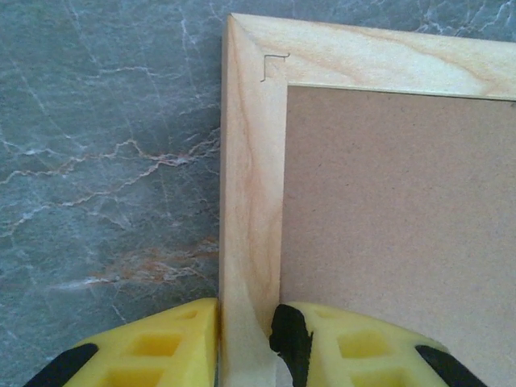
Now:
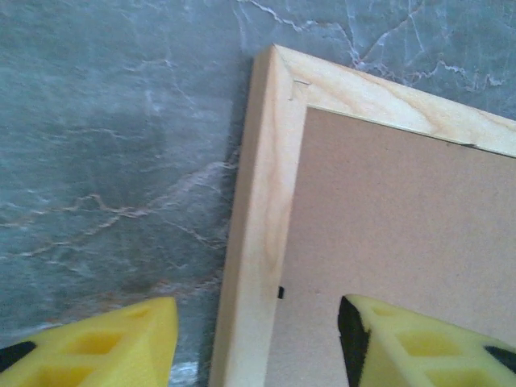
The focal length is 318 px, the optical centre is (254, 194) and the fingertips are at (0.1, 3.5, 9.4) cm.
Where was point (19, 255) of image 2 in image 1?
[61, 205]
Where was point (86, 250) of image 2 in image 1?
[126, 201]
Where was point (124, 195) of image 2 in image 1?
[163, 140]
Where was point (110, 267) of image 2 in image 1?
[151, 220]
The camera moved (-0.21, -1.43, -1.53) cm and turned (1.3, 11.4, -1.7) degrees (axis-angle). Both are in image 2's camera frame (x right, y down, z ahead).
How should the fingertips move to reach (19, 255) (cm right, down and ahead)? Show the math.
Match in image 1: (61, 205)
Lens distortion: small
Without the rotation = (61, 205) rotated by (-1.3, -11.4, 1.7) degrees = (-40, 207)
Parallax in x = -40 - 19 = -59 px
Pixels from centre = -40 - 254 = -294 px
Depth = (focal length * move right - pixels from centre * move ahead) / parallax = (318 * (-0.21) - (-294) * (-1.53)) / (-59) = (-66.78 - 449.82) / (-59) = -516.6 / (-59) = 8.8 cm
Right of the camera = (x - centre x) * depth / focal length = (19 - 254) * 8.8 / 318 = -6.5 cm
Down from the camera = (y - centre y) * depth / focal length = (255 - 194) * 8.8 / 318 = 1.7 cm
Offset = (right, down, depth) - fingertips = (-6.5, 1.7, 8.8) - (0.1, 3.5, 9.4) = (-6.6, -1.8, -0.6) cm
Would closing now pinch that exact spot? no
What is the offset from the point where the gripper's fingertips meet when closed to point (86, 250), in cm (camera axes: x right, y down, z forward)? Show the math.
Match in image 1: (126, 201)
Lens distortion: small
Without the rotation = (126, 201) rotated by (-1.3, -11.4, 1.7) degrees = (45, 204)
Parallax in y = 204 - 250 = -46 px
Pixels from centre = 204 - 194 = 10 px
Depth = (focal length * move down - pixels from centre * move ahead) / parallax = (318 * (-1.43) - 10 * (-1.53)) / (-46) = (-454.74 - (-15.3)) / (-46) = -439.44 / (-46) = 9.6 cm
Right of the camera = (x - centre x) * depth / focal length = (86 - 254) * 9.6 / 318 = -5.1 cm
Down from the camera = (y - centre y) * depth / focal length = (250 - 194) * 9.6 / 318 = 1.7 cm
Offset = (right, down, depth) - fingertips = (-5.1, 1.7, 9.6) - (0.1, 3.5, 9.4) = (-5.2, -1.8, 0.2) cm
Would closing now pinch that exact spot? no
